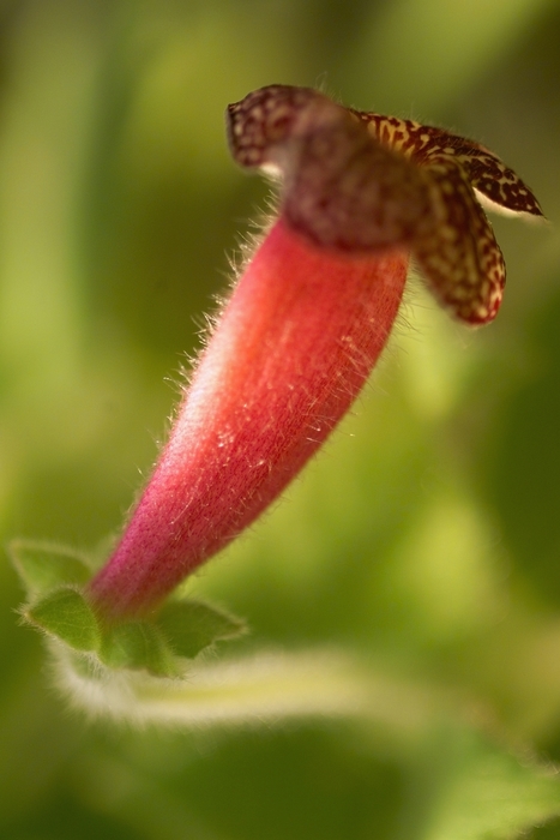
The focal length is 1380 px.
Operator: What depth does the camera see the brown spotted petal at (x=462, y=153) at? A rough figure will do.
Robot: 88 millimetres
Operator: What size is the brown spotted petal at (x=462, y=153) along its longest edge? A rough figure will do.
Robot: 14 millimetres
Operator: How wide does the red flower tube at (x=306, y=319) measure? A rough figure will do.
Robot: 9 millimetres
